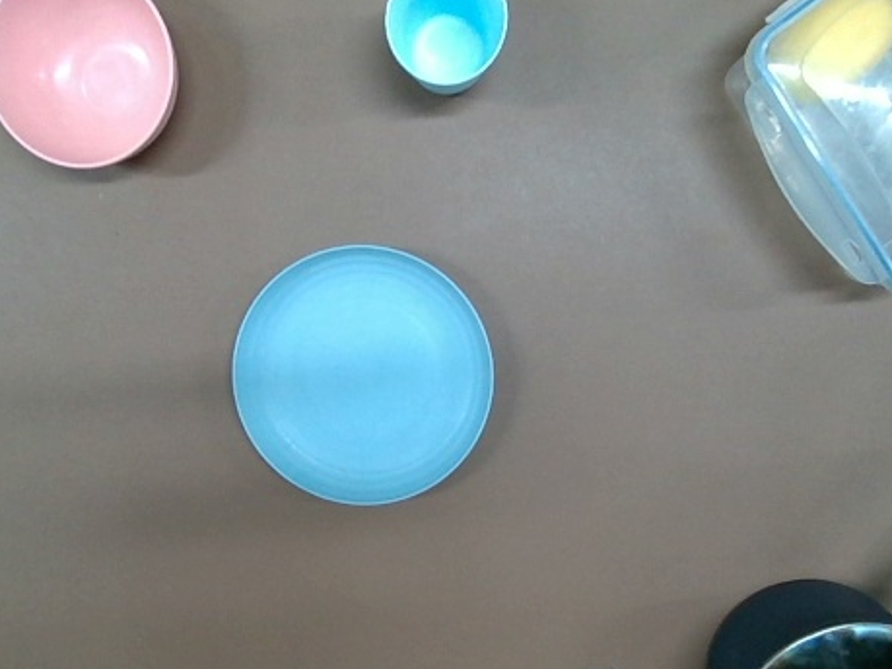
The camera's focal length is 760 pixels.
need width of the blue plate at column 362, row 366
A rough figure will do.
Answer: 20 cm
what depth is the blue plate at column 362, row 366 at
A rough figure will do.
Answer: 59 cm
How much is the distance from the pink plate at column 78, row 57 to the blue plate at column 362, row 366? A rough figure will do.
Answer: 31 cm
